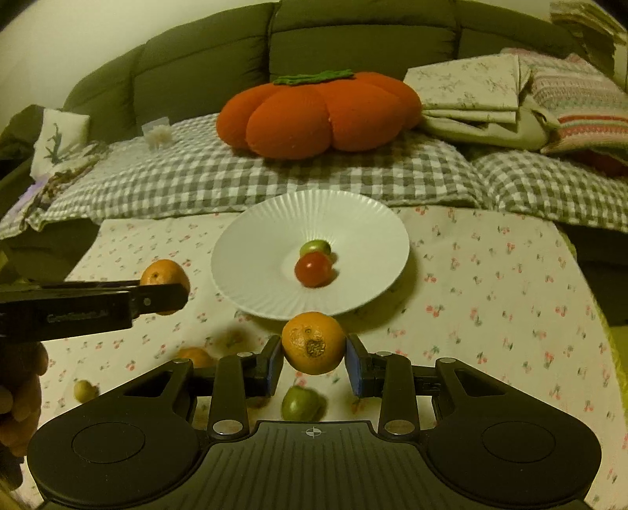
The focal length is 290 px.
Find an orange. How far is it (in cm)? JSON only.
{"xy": [313, 339], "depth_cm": 12.8}
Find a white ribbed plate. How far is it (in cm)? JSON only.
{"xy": [256, 252], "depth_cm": 33.8}
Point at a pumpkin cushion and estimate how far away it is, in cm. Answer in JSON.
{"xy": [293, 117], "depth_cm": 36.6}
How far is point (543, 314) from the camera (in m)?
0.238
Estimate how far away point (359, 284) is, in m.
0.280
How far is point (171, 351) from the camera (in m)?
0.268
